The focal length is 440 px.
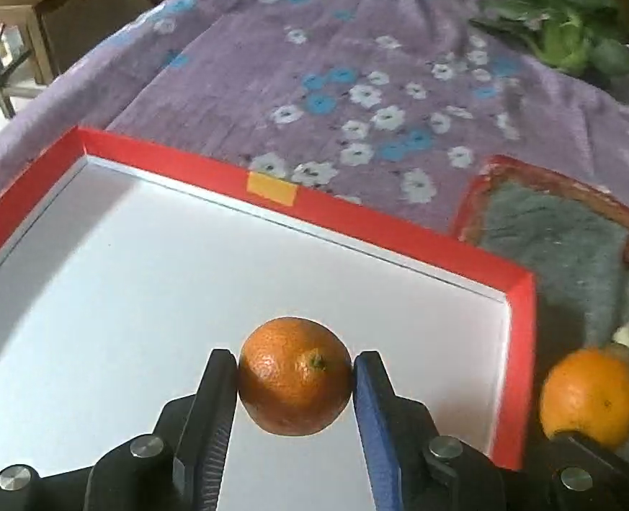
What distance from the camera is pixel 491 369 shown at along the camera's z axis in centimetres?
19.3

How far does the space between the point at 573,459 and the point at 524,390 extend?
0.216ft

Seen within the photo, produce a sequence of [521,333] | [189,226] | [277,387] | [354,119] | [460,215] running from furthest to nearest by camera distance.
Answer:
[354,119] → [460,215] → [189,226] → [521,333] → [277,387]

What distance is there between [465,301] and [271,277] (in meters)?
0.097

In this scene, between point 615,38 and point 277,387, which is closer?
point 277,387

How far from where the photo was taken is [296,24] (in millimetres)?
353

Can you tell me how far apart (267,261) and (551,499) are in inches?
6.64

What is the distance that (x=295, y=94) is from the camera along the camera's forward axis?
0.977 ft

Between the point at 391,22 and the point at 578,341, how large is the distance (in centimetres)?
32.3

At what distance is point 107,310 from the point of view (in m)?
0.187

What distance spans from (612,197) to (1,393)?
0.394 meters

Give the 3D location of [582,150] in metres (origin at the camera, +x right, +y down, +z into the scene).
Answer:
(0.223, -0.087, 0.312)

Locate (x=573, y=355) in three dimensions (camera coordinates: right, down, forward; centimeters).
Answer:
(7.8, 3.0, 11.5)

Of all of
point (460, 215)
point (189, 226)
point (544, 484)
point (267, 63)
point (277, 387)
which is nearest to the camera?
point (544, 484)

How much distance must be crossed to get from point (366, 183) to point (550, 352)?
14.3cm

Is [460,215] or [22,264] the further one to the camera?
[460,215]

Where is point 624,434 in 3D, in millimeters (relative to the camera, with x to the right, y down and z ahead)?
(90, 51, 98)

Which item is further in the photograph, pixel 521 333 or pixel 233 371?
pixel 521 333

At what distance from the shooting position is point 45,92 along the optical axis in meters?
0.269

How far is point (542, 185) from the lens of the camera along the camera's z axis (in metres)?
0.267

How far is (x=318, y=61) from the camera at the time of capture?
324mm

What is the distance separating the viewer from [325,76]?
314 millimetres

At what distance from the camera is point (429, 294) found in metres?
0.213
